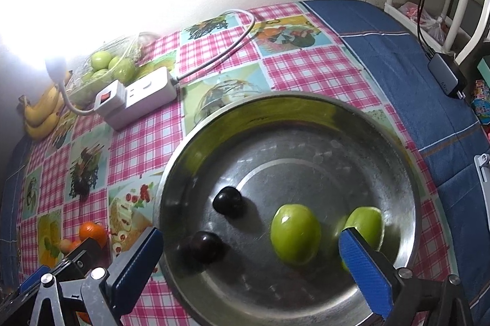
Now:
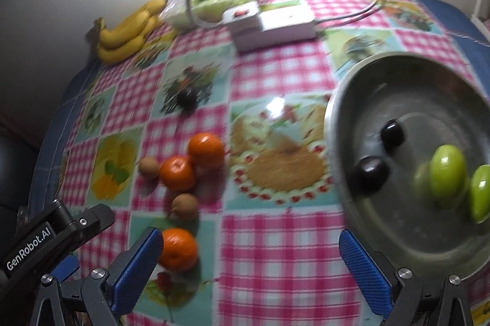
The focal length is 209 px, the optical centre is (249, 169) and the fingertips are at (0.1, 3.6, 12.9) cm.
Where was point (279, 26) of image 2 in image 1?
[137, 100]
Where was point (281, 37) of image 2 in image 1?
[144, 109]
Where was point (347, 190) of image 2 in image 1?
[170, 271]
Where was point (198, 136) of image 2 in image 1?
[83, 226]
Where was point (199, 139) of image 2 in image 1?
[85, 227]
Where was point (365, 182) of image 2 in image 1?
[197, 257]
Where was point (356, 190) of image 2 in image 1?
[193, 264]
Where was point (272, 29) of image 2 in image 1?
[132, 104]
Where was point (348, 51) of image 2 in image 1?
[202, 108]
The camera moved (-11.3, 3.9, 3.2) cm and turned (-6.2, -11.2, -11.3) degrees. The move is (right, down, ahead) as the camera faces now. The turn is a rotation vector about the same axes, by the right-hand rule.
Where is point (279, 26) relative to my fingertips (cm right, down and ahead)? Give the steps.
Match in image 1: (137, 100)
Lens distortion: too large to triangulate
Estimated depth ≈ 21.2 cm
Right of the camera ≈ 3.6 cm
Down from the camera ≈ -17.6 cm
Offset = (right, down, depth) - fingertips = (3.6, -17.6, 21.2) - (0.1, 3.6, 12.9) = (3.5, -21.2, 8.3) cm
Between the fingers? no
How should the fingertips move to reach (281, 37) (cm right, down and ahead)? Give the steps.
Match in image 1: (144, 109)
Lens distortion: too large to triangulate
Estimated depth ≈ 22.8 cm
Right of the camera ≈ 4.1 cm
Down from the camera ≈ -17.0 cm
Offset = (right, down, depth) - fingertips = (4.1, -17.0, 22.8) - (0.1, 3.6, 12.9) = (4.0, -20.6, 9.9) cm
Between the fingers? no
